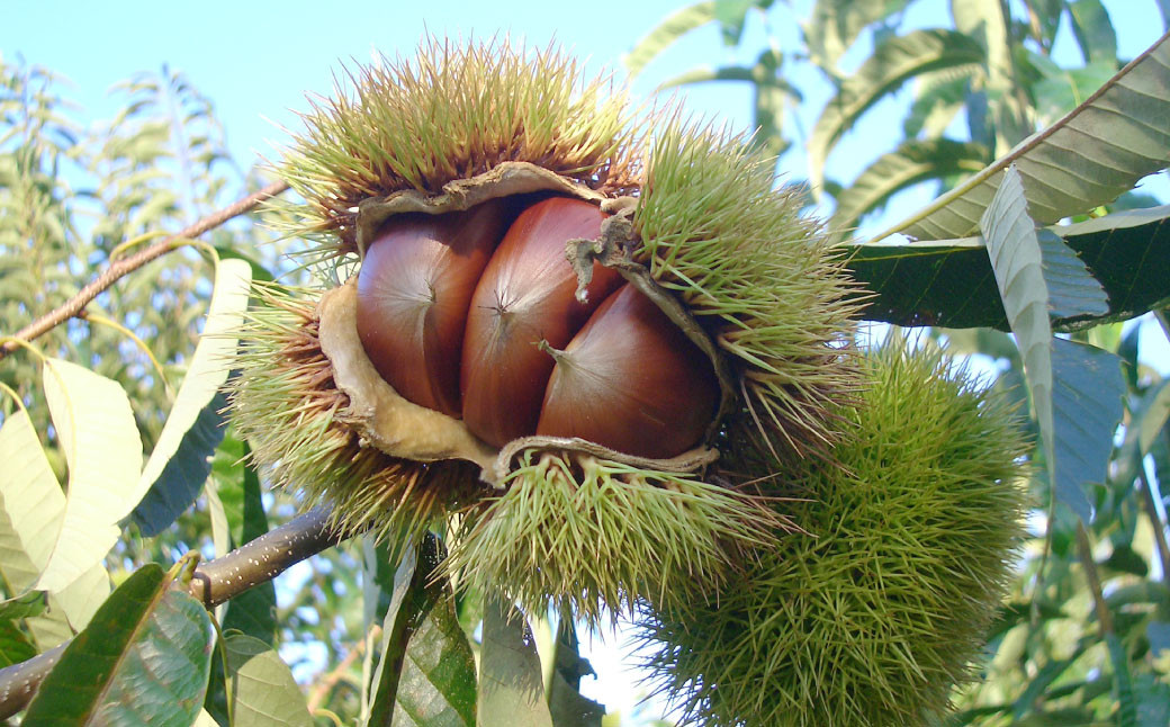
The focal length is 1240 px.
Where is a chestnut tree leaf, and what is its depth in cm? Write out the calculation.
Pixel: (196, 409)
Edge pixels: (151, 535), (242, 261)
Span in pixels = sqrt((242 - 151)**2 + (535 - 261)**2) = 289 px
Actual span ~ 5.0 cm
Distance from the camera = focal length * actual span / span in pixels = 1240 * 5.0 / 289 = 21.5 cm
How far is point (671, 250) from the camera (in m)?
0.160
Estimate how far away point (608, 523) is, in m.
0.155
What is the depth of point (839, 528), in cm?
17.0
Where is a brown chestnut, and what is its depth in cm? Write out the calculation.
Pixel: (525, 316)
Edge pixels: (480, 438), (569, 199)
Span in pixels = sqrt((569 - 480)**2 + (438 - 199)**2) = 255 px
Actual span ~ 3.5 cm
Distance from the camera = focal length * actual span / span in pixels = 1240 * 3.5 / 255 = 17.0 cm
